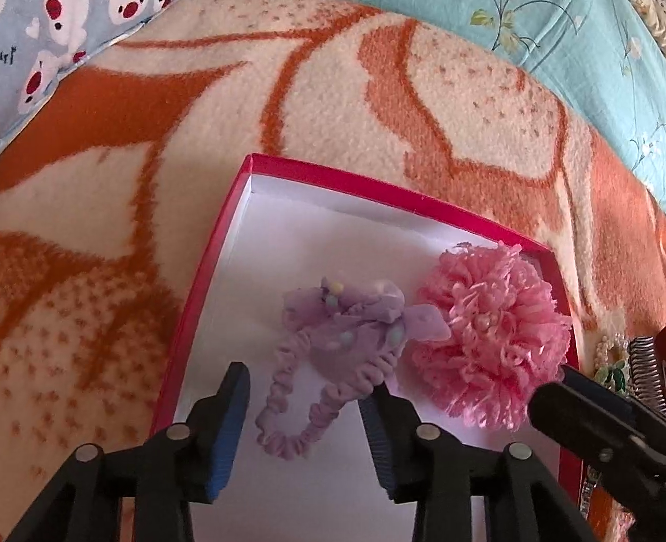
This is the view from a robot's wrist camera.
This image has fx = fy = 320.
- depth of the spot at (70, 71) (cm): 18
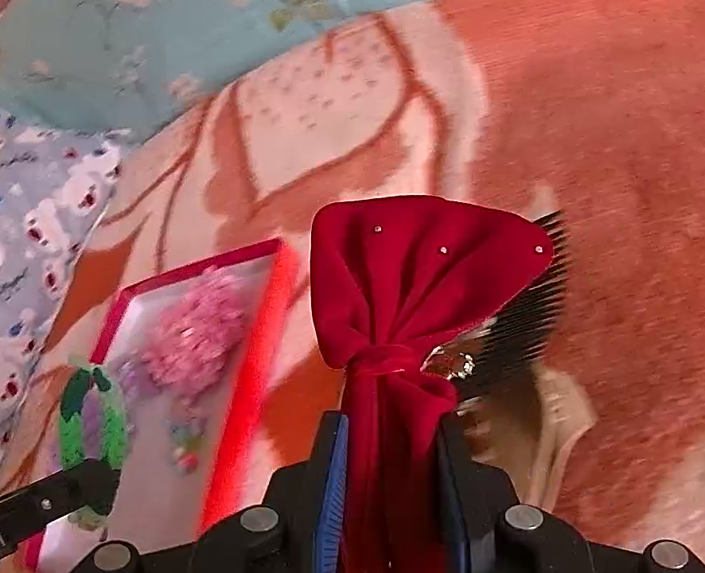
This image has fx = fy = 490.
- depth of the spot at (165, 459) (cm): 32
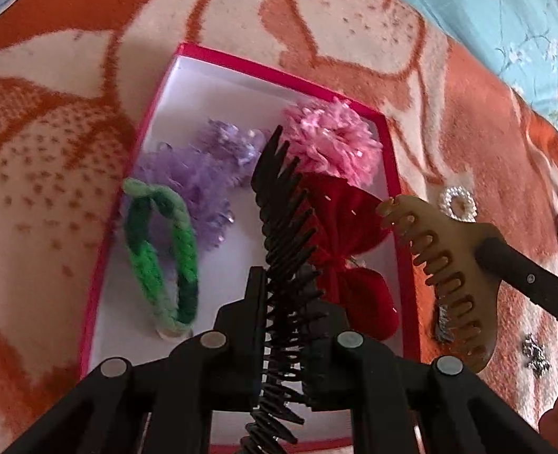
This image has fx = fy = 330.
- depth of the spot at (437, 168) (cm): 38
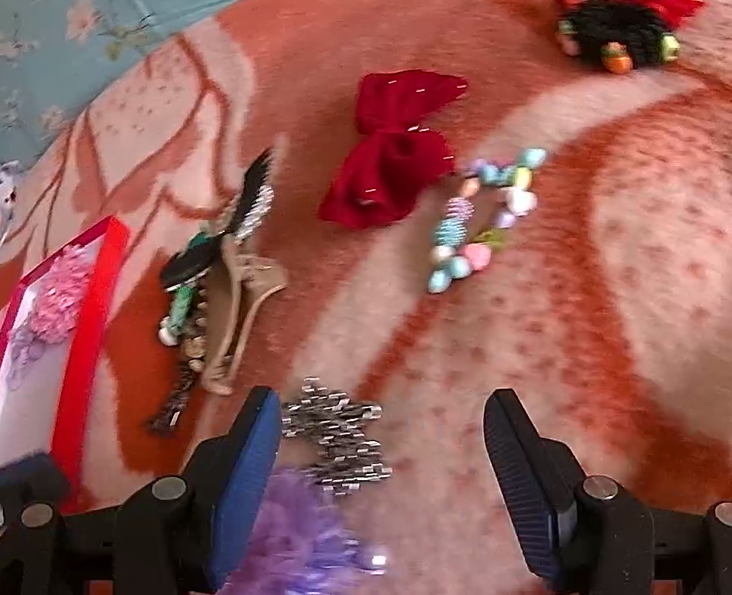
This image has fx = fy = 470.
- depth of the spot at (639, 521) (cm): 6
